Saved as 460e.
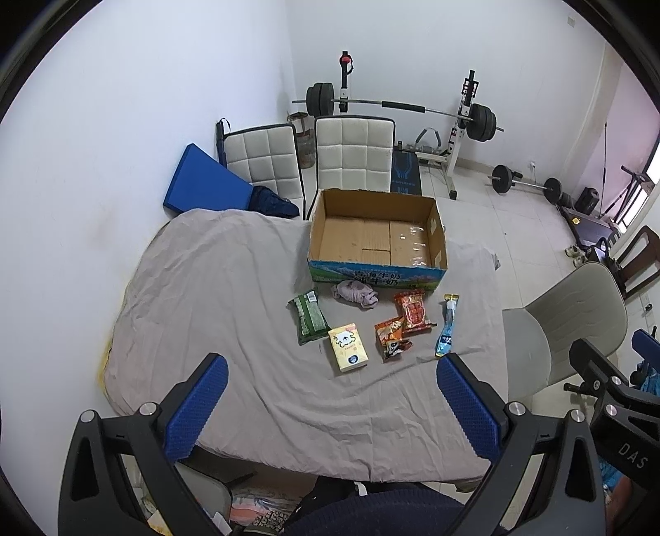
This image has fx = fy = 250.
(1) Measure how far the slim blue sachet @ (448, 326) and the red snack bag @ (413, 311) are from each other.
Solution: Approximately 0.09 m.
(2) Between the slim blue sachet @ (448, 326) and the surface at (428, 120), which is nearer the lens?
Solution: The slim blue sachet @ (448, 326).
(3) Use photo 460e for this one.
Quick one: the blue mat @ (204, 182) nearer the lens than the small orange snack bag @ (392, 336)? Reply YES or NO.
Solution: NO.
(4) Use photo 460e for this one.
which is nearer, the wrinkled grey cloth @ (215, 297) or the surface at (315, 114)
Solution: The wrinkled grey cloth @ (215, 297).
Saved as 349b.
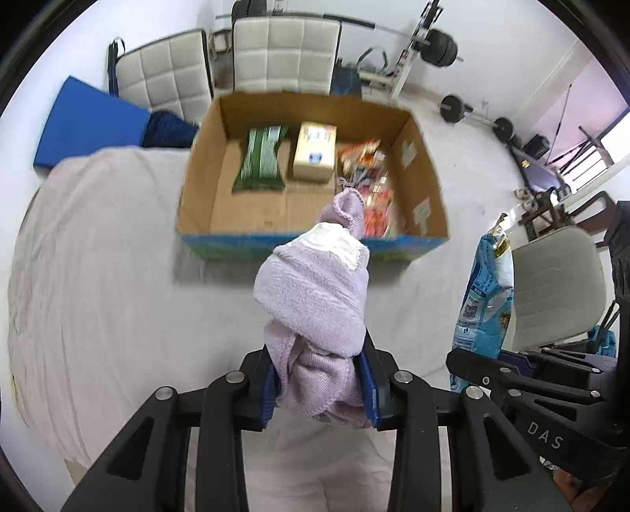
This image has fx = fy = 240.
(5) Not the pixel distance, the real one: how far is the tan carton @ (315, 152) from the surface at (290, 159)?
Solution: Approximately 0.06 m.
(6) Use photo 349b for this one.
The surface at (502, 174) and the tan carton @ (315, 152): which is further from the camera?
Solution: The surface at (502, 174).
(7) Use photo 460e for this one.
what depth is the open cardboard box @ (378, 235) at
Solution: Approximately 0.69 m.
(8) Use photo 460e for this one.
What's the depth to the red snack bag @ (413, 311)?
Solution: Approximately 0.57 m.
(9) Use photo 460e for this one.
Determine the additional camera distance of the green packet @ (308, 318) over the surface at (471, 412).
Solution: Approximately 0.47 m.
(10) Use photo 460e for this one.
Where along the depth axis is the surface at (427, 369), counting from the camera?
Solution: Approximately 0.50 m.
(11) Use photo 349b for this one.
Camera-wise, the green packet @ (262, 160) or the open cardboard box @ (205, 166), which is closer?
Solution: The open cardboard box.
